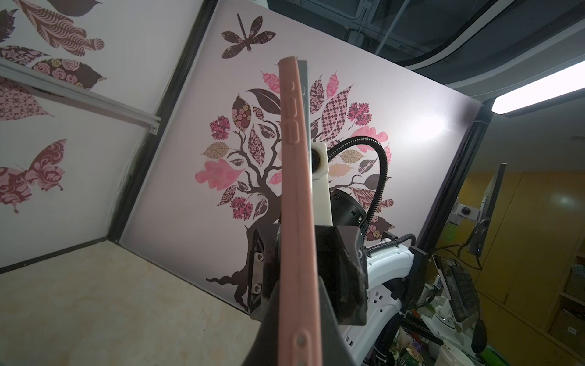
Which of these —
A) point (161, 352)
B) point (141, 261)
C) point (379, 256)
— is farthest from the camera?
point (141, 261)

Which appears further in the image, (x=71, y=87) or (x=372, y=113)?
(x=372, y=113)

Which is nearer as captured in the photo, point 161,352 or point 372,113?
point 161,352

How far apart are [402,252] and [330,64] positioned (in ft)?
2.049

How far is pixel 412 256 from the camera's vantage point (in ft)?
1.325

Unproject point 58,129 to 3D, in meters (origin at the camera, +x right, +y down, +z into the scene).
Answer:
(-0.588, -0.103, 0.504)

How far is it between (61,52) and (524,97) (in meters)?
1.132

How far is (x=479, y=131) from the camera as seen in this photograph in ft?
2.207

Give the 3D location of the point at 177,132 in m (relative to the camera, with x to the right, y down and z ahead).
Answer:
(-0.446, -0.148, 0.770)

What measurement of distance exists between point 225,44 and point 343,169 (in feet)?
2.030

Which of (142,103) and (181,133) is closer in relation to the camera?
(142,103)

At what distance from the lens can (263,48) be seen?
75.7cm

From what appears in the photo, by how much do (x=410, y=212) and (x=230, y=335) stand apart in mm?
669

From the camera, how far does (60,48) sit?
17.39 inches

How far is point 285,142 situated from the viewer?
0.268 ft

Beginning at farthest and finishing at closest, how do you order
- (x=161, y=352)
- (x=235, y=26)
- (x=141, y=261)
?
(x=235, y=26) > (x=141, y=261) > (x=161, y=352)

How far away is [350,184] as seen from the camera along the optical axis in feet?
2.391

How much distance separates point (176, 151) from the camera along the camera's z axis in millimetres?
768

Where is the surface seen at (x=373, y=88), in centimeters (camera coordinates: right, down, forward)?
(27.8, -28.6, 73.2)

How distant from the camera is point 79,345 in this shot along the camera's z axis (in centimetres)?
40.3

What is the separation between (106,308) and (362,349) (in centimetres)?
59.2

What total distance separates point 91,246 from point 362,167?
35.97 inches

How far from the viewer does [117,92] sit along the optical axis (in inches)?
23.24
